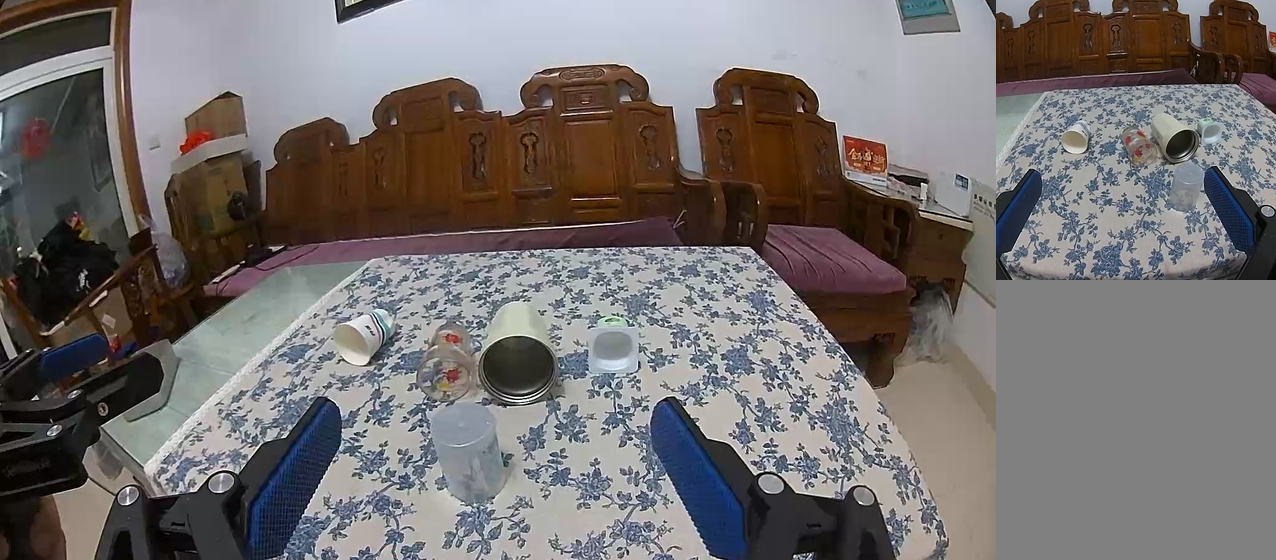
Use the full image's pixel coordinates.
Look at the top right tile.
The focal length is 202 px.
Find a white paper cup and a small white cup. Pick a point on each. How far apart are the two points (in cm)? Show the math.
White paper cup: at (1076, 137), depth ≈ 50.0 cm
Small white cup: at (1209, 131), depth ≈ 51.3 cm
Gap across the image ≈ 35.3 cm
Depth gap = 51.3 - 50.0 = 1.3 cm
Distance = sqrt(gap across the image^2 + depth gap^2) = sqrt(35.3^2 + 1.3^2) = 35.3 cm
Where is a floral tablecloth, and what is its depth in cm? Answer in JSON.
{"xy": [1110, 217], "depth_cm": 33.9}
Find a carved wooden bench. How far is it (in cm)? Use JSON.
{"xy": [1091, 47], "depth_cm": 150.1}
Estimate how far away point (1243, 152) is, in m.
0.475
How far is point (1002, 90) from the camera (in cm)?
134.4
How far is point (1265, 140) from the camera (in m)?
0.508
